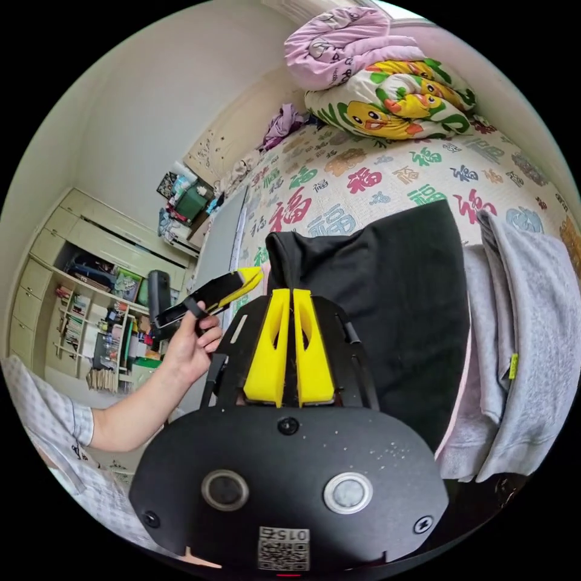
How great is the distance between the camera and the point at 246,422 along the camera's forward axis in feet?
0.148

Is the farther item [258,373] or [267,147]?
[267,147]

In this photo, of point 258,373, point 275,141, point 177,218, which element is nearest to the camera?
point 258,373

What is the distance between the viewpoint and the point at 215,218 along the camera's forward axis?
148.1 centimetres

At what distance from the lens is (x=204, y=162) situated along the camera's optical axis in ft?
4.984

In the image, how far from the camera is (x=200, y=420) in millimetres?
44

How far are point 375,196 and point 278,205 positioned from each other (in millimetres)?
480

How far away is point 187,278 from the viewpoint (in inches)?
109.45

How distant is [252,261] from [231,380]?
69.1 cm

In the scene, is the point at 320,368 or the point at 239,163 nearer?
the point at 320,368

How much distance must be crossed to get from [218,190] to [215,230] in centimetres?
66.6

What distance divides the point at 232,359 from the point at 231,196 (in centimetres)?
175.2

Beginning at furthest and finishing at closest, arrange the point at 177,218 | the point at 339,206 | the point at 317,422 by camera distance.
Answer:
1. the point at 177,218
2. the point at 339,206
3. the point at 317,422

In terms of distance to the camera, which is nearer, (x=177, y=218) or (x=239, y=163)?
(x=239, y=163)

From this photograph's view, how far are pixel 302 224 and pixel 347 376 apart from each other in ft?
1.962

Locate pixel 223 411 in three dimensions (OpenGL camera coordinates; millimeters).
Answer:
(-24, -39, -48)

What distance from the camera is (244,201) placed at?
3.644ft

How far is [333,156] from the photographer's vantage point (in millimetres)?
636

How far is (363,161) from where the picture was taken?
0.505 metres

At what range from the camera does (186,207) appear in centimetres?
179.0

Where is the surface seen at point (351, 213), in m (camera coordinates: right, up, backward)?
(0.176, 0.249, -0.462)

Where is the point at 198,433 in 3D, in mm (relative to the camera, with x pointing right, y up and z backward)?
(-31, -44, -40)
